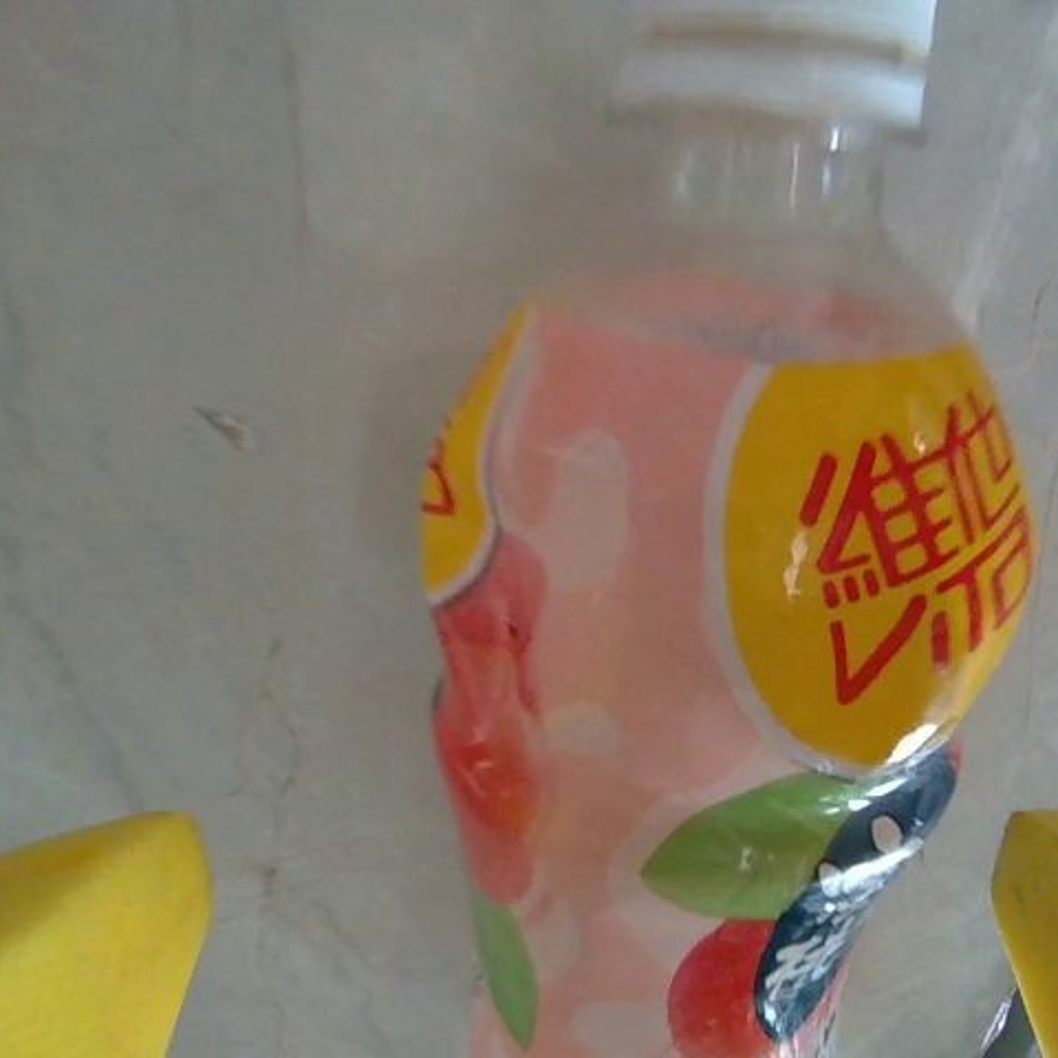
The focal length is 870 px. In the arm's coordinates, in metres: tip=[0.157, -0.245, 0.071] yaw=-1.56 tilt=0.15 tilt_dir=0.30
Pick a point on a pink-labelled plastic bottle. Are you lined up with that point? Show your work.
Pink-labelled plastic bottle: at (651, 662)
Going straight down, the gripper lands at: (601, 859)
Gap right in the image ≈ 0.005 m
Gap up in the image ≈ 0.026 m
Image right, in the arm's axes = (cos(yaw), sin(yaw)) = (cos(-1.56), sin(-1.56)) = (0.011, -1.000)
Image up, in the arm's axes = (-sin(yaw), cos(yaw)) = (1.000, 0.011)
Move = gap right * image right + gap up * image up = 0.005 * (0.011, -1.000) + 0.026 * (1.000, 0.011) = (0.026, -0.005) m
Target = tip + move = (0.157, -0.245) + (0.026, -0.005) = (0.183, -0.250) m
Length of the move = sqrt(0.026^2 + (-0.005)^2) = 0.026 m
Lined up (within 0.02 m)? 0.026 >= 0.02, so no
